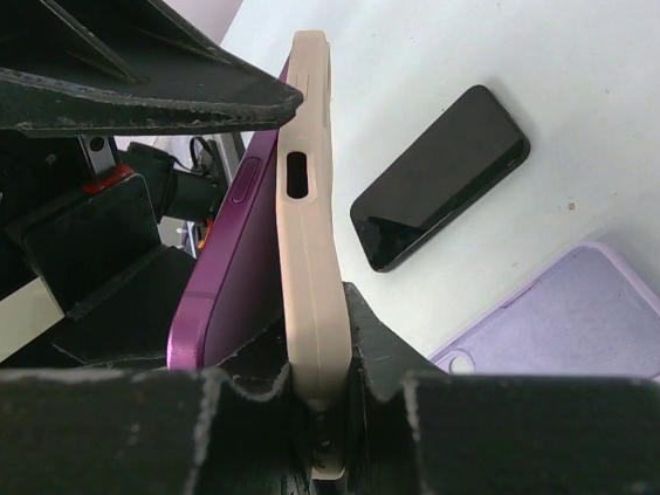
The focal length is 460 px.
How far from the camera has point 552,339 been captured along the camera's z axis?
25.3cm

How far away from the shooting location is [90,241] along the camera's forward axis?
175 mm

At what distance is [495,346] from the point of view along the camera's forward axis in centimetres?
27.9

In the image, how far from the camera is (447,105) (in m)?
0.340

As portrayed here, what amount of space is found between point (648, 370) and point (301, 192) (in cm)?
20.5

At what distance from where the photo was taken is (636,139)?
0.778 ft

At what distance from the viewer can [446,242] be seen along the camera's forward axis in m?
0.321

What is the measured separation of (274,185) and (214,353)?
4.8 centimetres

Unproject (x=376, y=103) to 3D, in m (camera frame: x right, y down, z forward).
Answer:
(0.041, -0.127, 0.402)

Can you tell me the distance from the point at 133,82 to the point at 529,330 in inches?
9.51

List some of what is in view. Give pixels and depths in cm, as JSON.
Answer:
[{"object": "lilac case", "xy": [584, 316], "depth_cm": 24.2}, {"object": "cream phone case", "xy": [309, 186], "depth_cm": 10.7}, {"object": "black phone", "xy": [438, 176], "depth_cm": 32.6}, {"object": "purple phone", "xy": [234, 258], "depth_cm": 10.1}]

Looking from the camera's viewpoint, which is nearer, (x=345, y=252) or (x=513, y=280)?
(x=513, y=280)

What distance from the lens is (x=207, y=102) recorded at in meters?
0.104

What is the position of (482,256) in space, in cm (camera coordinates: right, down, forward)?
(9.9, 0.6, 29.7)

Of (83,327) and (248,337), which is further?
(83,327)

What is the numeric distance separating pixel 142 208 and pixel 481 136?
0.724 feet

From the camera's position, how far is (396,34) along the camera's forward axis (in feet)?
1.300

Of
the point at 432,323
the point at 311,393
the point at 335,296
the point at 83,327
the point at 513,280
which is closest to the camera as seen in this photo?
the point at 311,393
